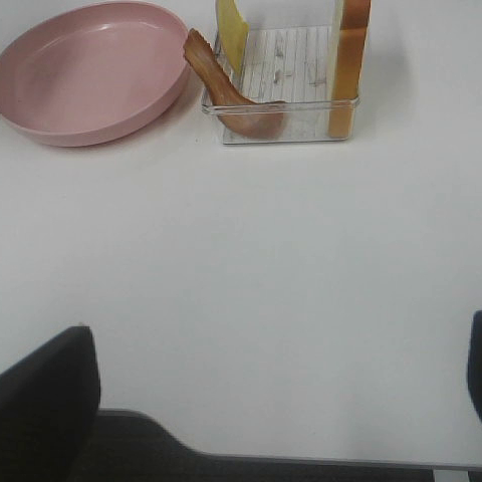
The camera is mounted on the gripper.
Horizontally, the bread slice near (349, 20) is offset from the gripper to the right.
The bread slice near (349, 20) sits 35.5 centimeters from the camera.
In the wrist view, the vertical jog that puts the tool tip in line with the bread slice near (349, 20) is 7.8 centimeters up.
